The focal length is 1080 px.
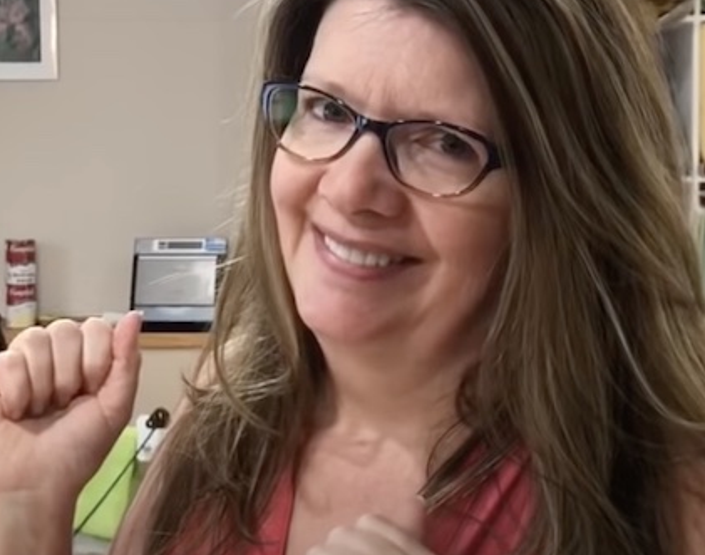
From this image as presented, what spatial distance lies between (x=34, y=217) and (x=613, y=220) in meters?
1.47

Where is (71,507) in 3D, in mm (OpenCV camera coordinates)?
(-123, 100, 473)

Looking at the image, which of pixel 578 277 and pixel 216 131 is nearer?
pixel 578 277

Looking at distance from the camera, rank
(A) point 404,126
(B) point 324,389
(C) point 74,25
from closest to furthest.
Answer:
(A) point 404,126 < (B) point 324,389 < (C) point 74,25

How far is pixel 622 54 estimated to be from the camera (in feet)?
1.41

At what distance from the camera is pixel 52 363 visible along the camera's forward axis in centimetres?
47

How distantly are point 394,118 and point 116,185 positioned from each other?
1.42 meters

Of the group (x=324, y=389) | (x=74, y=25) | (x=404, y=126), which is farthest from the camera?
(x=74, y=25)

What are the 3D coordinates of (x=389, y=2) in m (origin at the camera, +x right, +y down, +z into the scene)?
(0.01, -0.11, 0.42)

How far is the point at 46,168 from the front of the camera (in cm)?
176

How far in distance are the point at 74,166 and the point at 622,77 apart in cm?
145

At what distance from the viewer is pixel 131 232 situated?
1.76 metres

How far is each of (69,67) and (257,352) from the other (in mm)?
1328

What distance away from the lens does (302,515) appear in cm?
48

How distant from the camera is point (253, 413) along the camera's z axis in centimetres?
51

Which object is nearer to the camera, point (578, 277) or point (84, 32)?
point (578, 277)

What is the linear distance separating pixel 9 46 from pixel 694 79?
105cm

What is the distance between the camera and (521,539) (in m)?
0.44

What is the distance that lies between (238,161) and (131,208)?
121 centimetres

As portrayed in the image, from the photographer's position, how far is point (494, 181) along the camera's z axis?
417 millimetres

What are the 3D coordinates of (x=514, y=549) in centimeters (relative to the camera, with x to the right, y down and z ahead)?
(7, 11, 44)

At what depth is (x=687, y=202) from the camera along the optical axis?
1.70 feet
